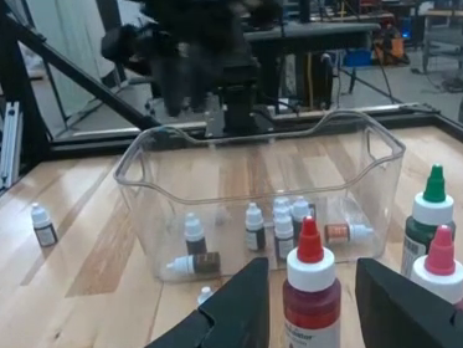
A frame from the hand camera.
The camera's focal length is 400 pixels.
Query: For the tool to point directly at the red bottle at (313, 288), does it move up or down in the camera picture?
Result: down
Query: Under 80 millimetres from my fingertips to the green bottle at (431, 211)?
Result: no
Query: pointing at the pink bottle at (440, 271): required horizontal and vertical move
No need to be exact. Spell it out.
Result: right seventy-five millimetres / down fifty millimetres
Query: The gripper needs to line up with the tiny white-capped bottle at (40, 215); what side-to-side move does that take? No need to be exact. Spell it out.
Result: left two hundred sixty-nine millimetres
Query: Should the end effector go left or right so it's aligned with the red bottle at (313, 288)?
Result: right
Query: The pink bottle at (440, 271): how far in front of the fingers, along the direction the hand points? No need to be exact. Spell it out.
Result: eighty-six millimetres
